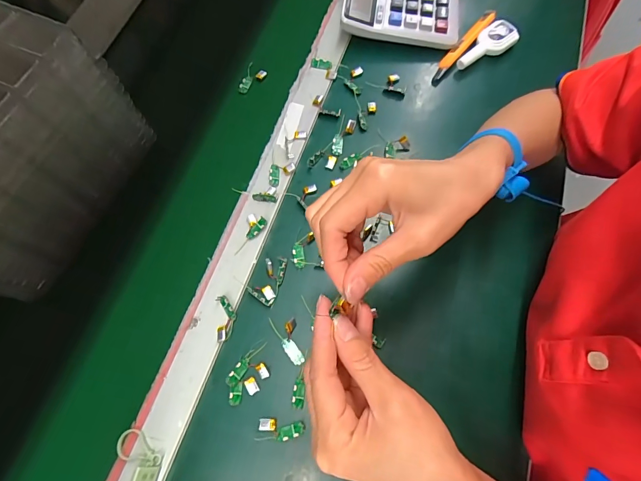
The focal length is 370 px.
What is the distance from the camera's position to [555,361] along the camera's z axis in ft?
0.894

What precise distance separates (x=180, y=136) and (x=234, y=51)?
1.494 ft

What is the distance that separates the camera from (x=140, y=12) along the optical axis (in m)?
1.266

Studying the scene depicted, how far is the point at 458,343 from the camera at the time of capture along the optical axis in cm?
36.3

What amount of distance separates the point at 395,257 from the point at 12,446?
46.2cm

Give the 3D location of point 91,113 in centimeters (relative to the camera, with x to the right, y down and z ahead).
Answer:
(-24.2, -13.4, 39.1)

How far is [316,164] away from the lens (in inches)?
17.52

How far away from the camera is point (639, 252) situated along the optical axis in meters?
0.236

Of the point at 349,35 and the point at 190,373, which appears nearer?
the point at 190,373

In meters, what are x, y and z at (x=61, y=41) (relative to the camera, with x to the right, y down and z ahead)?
(-0.234, -0.179, 0.335)

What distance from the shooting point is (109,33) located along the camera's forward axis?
4.163ft

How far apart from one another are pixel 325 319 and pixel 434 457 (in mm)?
91

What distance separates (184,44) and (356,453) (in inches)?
61.88

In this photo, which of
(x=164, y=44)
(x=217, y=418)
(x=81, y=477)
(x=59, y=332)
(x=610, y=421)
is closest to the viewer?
(x=610, y=421)

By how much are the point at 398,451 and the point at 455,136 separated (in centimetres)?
37.9

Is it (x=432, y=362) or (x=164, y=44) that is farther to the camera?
(x=164, y=44)

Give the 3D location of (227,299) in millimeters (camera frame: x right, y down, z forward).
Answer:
(-97, 61, 386)

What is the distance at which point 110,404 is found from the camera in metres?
0.465

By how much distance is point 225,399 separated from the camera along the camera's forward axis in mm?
352

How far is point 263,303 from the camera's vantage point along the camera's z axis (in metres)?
0.381

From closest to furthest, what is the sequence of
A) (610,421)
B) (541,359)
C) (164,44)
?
(610,421)
(541,359)
(164,44)

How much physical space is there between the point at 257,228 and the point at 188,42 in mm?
1301
